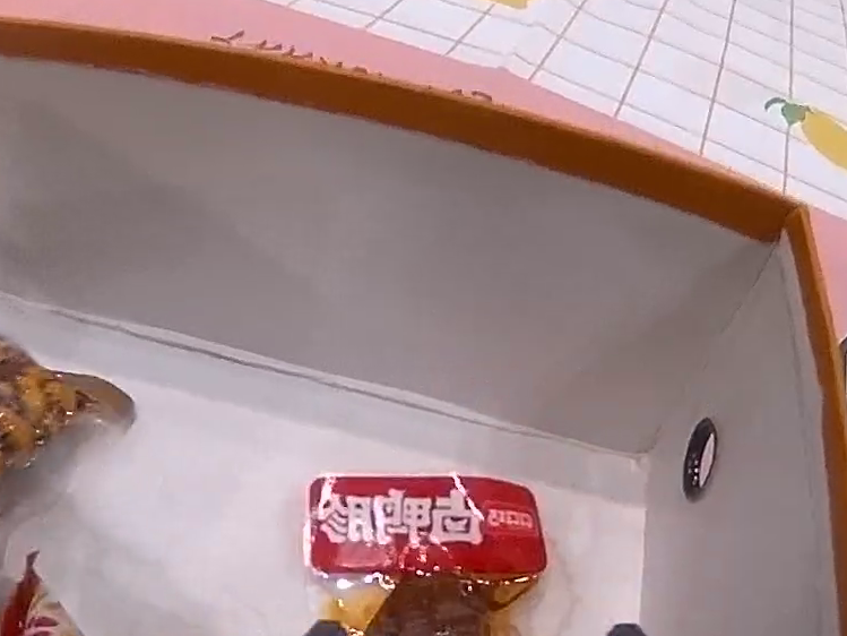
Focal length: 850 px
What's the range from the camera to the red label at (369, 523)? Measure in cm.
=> 23.3cm
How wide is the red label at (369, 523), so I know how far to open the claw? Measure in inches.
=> 1.1in
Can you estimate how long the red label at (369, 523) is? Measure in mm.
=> 66mm
